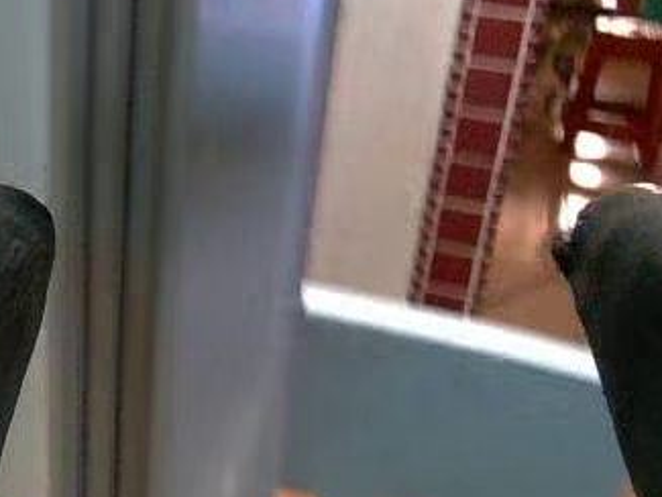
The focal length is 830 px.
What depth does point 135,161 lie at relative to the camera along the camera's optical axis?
10.4 centimetres

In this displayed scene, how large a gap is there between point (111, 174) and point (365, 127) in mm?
759

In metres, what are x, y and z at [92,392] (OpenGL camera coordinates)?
(-0.036, -0.021, -0.120)

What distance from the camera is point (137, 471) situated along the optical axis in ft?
0.418

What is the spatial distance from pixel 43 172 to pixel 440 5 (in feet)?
2.436

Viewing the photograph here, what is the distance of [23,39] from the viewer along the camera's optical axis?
101mm

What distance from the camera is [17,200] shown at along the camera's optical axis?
88 mm

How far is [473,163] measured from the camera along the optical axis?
2.802ft

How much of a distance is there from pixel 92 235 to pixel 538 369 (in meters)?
0.477

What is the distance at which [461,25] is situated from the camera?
803 millimetres

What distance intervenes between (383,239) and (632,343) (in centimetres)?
80.7

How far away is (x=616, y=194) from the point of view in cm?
9.9

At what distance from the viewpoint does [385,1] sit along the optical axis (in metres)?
0.803

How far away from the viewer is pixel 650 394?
87 mm

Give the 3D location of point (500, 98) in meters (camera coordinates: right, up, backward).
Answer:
(0.166, 0.150, -0.822)

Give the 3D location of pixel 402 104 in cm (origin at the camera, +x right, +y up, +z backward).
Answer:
(7.1, 14.8, -83.5)

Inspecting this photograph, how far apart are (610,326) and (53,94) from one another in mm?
72
